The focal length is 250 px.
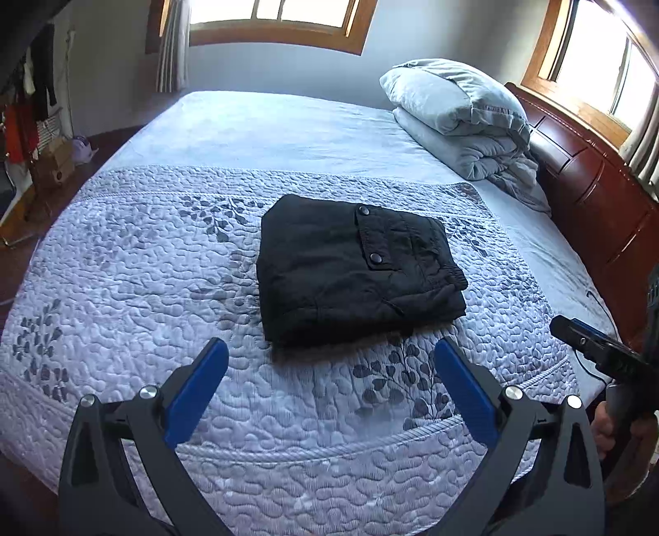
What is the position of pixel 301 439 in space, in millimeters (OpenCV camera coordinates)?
(-34, 193, 243)

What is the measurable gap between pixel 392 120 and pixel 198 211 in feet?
3.811

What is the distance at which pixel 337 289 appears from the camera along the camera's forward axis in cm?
29.5

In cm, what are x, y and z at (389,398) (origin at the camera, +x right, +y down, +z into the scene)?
(7.5, 16.4, 29.2)

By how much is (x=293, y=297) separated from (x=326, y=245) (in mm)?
95

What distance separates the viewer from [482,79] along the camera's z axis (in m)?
0.704

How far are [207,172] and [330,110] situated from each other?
2.717ft

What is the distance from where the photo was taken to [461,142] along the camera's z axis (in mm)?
840

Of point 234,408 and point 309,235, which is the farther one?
point 309,235

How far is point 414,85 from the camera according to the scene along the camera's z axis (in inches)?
36.33

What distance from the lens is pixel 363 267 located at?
13.03 inches

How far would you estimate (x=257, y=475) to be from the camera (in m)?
0.205

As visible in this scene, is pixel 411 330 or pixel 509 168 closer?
pixel 411 330

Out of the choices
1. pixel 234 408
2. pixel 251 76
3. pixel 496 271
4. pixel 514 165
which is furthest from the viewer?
pixel 251 76

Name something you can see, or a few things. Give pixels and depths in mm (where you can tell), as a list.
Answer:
- wooden headboard (597, 186)
- pants (354, 268): 326 mm
- quilted bedspread (124, 289): 302 mm

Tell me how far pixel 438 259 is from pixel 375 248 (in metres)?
0.109

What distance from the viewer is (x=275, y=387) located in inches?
10.90

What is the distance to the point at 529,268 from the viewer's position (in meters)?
0.559
